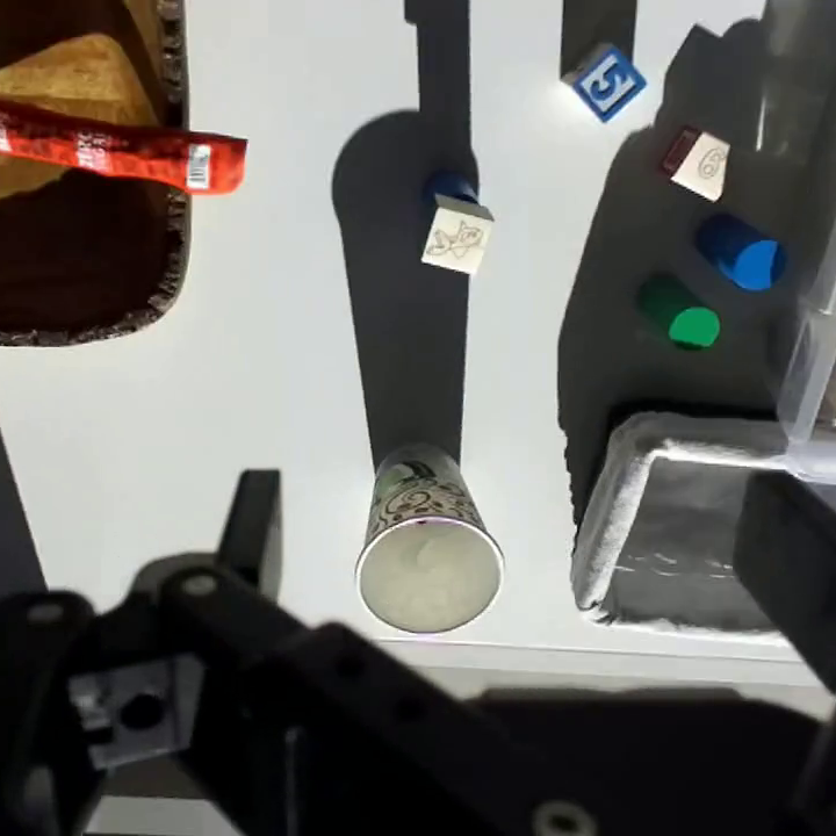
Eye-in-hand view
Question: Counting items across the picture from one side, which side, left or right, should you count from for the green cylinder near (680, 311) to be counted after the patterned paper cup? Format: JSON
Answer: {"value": "left"}

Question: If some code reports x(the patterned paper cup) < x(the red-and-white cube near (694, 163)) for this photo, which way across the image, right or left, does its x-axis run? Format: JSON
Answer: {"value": "right"}

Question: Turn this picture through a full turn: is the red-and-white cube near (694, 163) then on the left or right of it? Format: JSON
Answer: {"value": "right"}

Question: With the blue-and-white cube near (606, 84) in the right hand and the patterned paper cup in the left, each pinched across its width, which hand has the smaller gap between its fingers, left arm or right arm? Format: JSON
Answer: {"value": "right arm"}

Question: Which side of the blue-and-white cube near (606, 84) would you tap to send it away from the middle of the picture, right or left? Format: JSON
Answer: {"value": "left"}

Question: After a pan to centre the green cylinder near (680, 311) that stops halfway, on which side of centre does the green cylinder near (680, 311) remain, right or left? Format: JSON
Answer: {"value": "right"}

